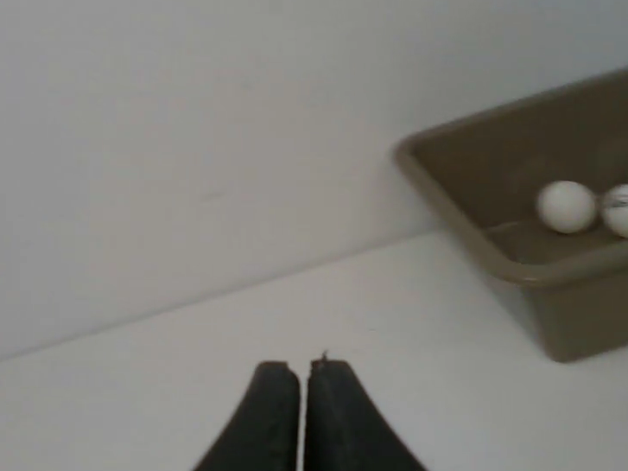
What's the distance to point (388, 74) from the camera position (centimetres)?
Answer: Somewhere near 59.3 cm.
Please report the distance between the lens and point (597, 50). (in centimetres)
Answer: The camera is 62.5 cm from point (597, 50).
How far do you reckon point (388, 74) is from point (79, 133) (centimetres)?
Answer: Roughly 23.3 cm.
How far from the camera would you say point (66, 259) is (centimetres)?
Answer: That's 60.2 cm.
